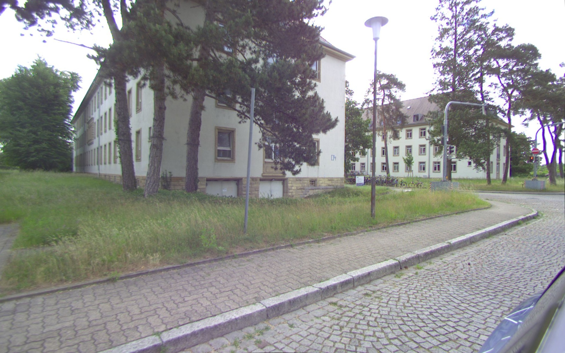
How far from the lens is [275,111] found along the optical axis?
39.2 ft

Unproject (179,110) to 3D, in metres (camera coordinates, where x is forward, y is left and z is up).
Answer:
(17.58, 5.95, 3.62)

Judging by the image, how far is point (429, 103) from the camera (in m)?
65.4

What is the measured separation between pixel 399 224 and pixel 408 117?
64456 millimetres

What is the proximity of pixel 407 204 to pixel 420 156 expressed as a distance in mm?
57557

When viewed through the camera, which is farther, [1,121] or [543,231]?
[1,121]

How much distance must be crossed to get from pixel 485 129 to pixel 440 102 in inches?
216

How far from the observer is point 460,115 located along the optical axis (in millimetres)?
30799

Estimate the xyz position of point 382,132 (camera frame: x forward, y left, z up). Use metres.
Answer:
(68.58, -24.44, 9.21)

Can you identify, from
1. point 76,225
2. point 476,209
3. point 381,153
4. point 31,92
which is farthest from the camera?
point 381,153

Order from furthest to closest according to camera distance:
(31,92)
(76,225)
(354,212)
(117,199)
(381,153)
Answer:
(381,153)
(31,92)
(117,199)
(354,212)
(76,225)

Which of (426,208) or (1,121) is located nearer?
(426,208)

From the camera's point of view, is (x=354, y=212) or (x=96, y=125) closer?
(x=354, y=212)

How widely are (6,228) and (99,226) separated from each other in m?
3.30

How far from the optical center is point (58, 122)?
40662 mm

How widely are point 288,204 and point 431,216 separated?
4.57 metres

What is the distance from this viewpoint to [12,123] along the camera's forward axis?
3740 cm

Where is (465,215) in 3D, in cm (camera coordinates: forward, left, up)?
(984, -631, -136)

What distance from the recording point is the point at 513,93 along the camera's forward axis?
117ft

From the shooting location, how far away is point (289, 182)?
75.8 ft

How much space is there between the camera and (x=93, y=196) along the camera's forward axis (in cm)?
1131

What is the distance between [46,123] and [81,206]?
3869cm

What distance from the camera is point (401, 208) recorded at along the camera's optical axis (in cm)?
945
